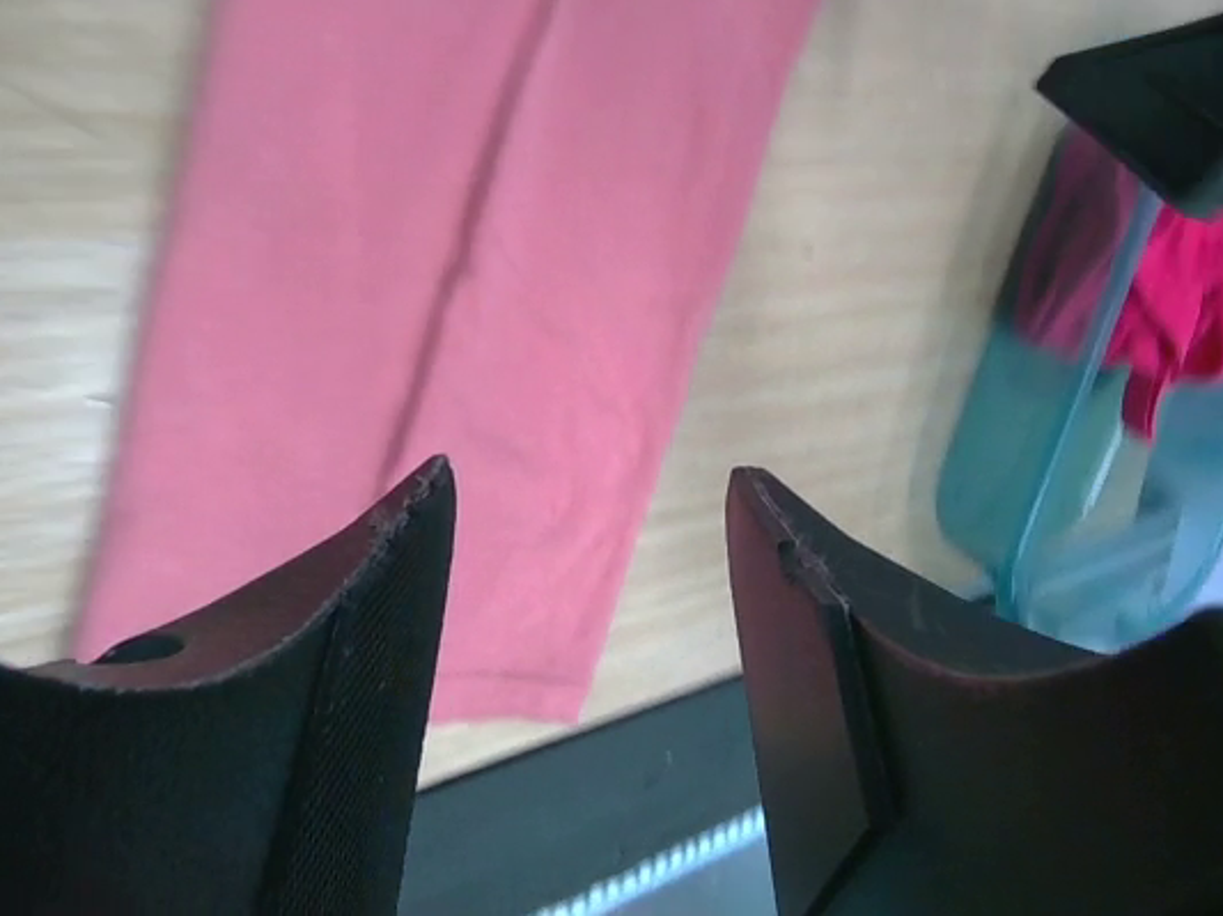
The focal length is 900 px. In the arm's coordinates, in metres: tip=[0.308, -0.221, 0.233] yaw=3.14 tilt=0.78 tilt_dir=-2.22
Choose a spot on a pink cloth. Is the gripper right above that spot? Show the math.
Pink cloth: pixel (510, 37)
Where the gripper would land: (291, 275)
Offset right in the picture ≈ 0.089 m
Offset up in the picture ≈ 0.085 m
Picture right, in the arm's axes = (cos(yaw), sin(yaw)) = (cos(3.14), sin(3.14)) = (-1.000, 0.002)
Picture up, in the arm's axes = (-sin(yaw), cos(yaw)) = (-0.002, -1.000)
Move = offset right · picture right + offset up · picture up = 0.089 · (-1.000, 0.002) + 0.085 · (-0.002, -1.000) = (-0.089, -0.085) m
Target = tip + move = (0.308, -0.221) + (-0.089, -0.085) = (0.219, -0.306) m
Length of the move = √((-0.089)² + (-0.085)²) = 0.123 m
Lined up (within 0.02 m)? 0.123 ≥ 0.02, so no
